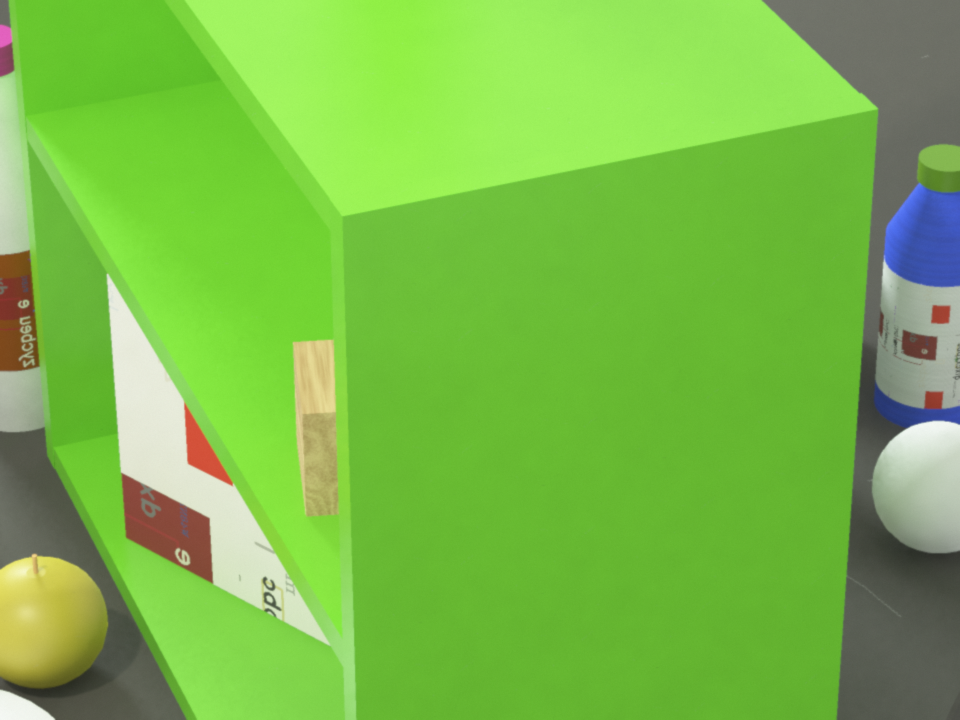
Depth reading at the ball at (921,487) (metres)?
~1.8 metres
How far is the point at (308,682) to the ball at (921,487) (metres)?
~0.3 metres
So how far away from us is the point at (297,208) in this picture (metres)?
~1.7 metres
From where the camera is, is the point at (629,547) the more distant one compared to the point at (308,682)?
nope
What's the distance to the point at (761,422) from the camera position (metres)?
~1.4 metres
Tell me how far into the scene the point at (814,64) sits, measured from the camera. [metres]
~1.4 metres
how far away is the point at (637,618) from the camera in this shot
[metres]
~1.4 metres
